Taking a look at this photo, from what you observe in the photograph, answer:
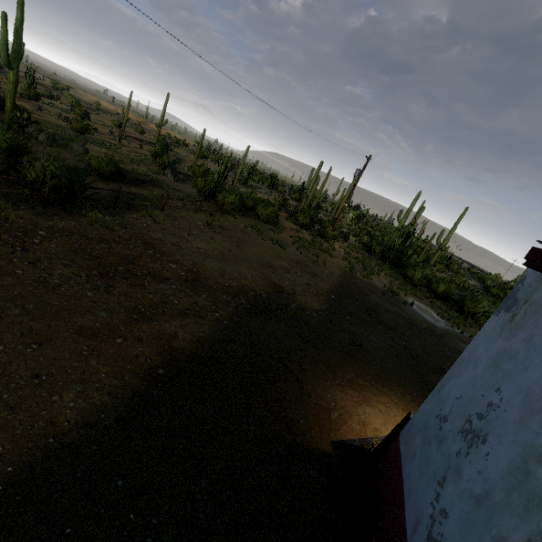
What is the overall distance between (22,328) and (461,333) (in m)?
19.9

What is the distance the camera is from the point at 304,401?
19.7 ft

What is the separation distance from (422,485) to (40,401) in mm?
4926

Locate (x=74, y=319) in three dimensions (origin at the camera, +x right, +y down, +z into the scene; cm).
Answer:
(-363, 89, 537)

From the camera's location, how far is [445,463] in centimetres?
341

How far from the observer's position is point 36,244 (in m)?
7.36

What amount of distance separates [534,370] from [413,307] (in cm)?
1697

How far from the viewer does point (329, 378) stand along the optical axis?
23.2 feet

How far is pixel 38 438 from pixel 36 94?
2312 inches

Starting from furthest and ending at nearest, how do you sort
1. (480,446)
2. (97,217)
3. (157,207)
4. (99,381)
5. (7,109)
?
(7,109) → (157,207) → (97,217) → (99,381) → (480,446)

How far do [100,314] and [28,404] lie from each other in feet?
7.10

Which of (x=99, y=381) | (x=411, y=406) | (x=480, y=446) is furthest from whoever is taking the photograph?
(x=411, y=406)

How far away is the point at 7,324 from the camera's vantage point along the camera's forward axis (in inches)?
184

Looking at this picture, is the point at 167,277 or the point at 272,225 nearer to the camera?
the point at 167,277

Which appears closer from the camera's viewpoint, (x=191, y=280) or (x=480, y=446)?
(x=480, y=446)

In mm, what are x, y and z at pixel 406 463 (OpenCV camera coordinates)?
(1905, 2705, 4212)

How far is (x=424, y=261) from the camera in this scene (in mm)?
47220

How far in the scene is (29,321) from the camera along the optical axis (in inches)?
194

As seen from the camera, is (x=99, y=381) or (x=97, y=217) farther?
(x=97, y=217)

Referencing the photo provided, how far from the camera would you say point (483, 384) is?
351 cm

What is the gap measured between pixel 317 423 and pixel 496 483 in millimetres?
3310

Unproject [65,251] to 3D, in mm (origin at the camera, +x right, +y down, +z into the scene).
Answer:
(-5394, -525, 7578)

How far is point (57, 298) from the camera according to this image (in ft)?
18.8
